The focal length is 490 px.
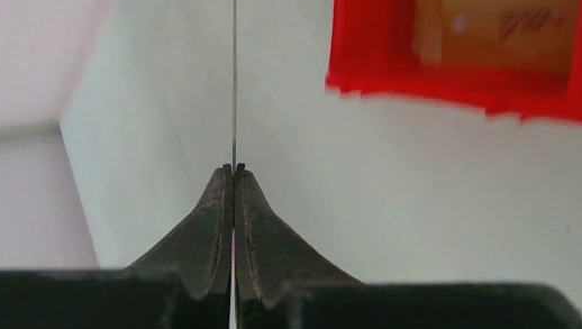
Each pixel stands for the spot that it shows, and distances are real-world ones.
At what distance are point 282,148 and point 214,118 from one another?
0.114 metres

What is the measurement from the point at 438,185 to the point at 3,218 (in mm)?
840

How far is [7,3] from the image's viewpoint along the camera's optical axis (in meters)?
0.587

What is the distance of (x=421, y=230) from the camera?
1.170 ft

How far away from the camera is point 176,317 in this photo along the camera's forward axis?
3.6cm

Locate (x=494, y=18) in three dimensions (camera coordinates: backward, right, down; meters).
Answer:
(-0.278, 0.114, -0.082)

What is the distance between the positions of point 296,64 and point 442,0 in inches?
5.87

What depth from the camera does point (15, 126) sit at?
899 mm

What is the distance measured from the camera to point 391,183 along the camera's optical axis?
14.51 inches

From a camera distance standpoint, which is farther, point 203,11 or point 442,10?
point 203,11

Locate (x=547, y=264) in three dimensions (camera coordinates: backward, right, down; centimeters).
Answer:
(-29.9, 14.6, 5.7)

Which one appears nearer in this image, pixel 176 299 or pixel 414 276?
pixel 176 299

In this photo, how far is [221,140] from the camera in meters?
0.521

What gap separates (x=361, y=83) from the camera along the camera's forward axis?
0.276 m

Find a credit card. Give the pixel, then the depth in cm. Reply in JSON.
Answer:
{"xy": [233, 81], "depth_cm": 49.0}

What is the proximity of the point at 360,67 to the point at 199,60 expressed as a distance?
0.882ft

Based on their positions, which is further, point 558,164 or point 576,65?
point 558,164

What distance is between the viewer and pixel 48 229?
0.913 metres
